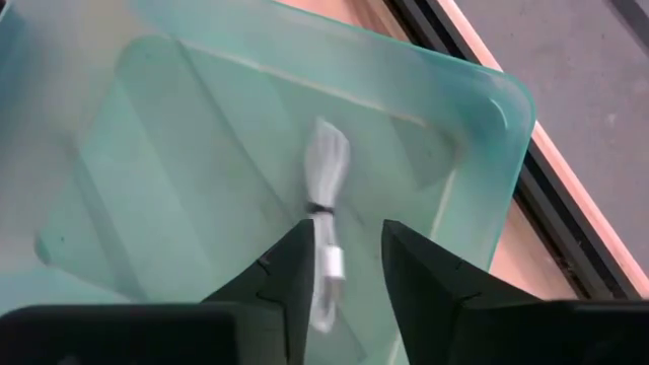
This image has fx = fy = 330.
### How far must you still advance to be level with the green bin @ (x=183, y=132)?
roughly 12.0 cm

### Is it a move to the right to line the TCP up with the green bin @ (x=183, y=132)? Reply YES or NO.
NO

